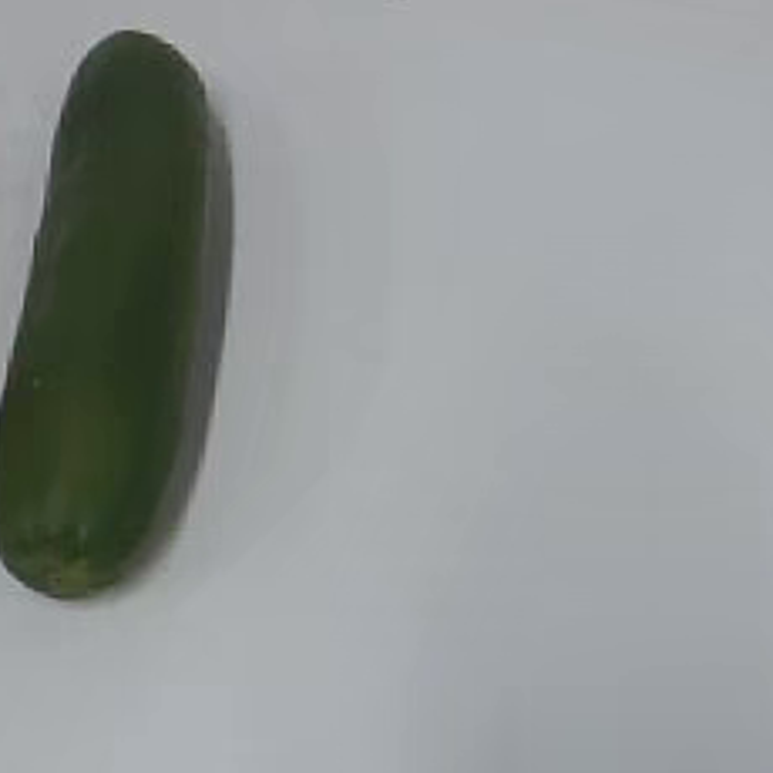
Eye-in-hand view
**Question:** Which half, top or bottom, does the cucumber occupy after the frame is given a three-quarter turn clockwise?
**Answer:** Bottom

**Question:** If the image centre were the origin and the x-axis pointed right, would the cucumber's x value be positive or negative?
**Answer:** Negative

